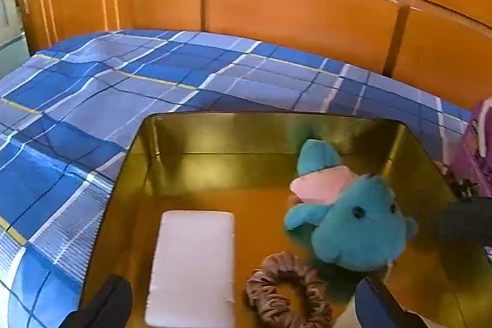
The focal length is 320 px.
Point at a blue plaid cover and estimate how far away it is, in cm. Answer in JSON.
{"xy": [16, 174], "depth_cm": 30.7}
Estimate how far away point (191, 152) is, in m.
0.340
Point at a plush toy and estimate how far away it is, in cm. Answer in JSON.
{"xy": [360, 231], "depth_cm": 21.6}
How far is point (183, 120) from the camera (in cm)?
31.6
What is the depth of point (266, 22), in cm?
57.5
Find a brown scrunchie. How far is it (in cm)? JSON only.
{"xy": [278, 266], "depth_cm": 22.9}
